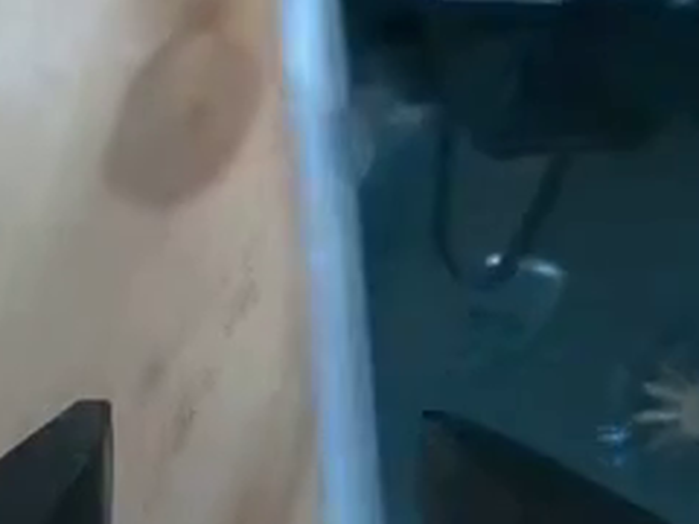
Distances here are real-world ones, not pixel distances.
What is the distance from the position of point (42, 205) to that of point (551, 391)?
3.58 inches

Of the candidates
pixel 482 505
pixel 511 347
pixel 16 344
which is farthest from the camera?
pixel 511 347

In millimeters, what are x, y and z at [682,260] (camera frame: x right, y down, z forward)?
(60, 0, 185)

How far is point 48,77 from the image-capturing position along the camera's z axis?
0.13m

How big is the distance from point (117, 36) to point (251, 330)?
4.9 centimetres

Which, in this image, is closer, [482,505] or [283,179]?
[482,505]

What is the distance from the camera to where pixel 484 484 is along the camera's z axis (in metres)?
0.09

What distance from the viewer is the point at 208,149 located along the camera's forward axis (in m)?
0.14

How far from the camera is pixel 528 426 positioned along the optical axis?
0.539ft

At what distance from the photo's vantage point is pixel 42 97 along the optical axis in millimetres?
131

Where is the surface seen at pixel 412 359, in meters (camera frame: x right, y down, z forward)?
(0.009, 0.016, 0.153)

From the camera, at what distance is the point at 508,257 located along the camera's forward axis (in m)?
0.17

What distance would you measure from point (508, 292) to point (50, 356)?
77 mm

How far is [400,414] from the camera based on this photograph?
0.15 metres

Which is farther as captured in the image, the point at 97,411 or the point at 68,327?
the point at 68,327

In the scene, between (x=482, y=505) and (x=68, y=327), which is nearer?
(x=482, y=505)

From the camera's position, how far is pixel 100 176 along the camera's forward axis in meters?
0.14

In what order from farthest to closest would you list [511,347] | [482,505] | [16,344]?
[511,347]
[16,344]
[482,505]

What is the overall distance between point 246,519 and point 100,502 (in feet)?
0.18

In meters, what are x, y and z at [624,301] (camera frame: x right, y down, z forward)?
(0.048, 0.007, 0.176)

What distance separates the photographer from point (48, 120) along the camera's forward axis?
132 mm

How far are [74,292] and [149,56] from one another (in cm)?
3.8

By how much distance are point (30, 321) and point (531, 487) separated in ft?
0.25
